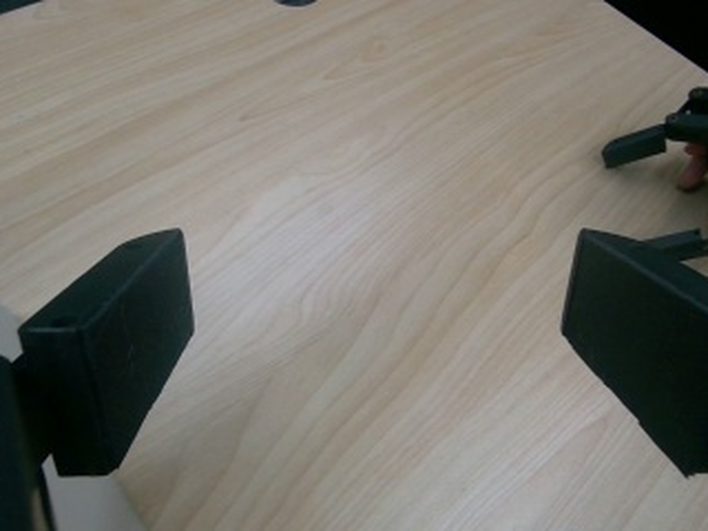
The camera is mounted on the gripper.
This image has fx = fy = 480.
The real-world distance between the spot at pixel (293, 222) and the spot at pixel (558, 443) is approximately 7.8 in.
In this image, the depth of the spot at pixel (423, 98) is roughly 14.7 in.
Depth-wise, of the spot at pixel (558, 443) and the spot at pixel (98, 120), the nearer is the spot at pixel (558, 443).
In the real scene, the spot at pixel (182, 224) and the spot at pixel (209, 235) are separated by 0.7 in, point to point.
From the viewpoint of this photo, the spot at pixel (182, 224) is 11.4 in away.
The spot at pixel (209, 235) is at a depth of 11.4 in.
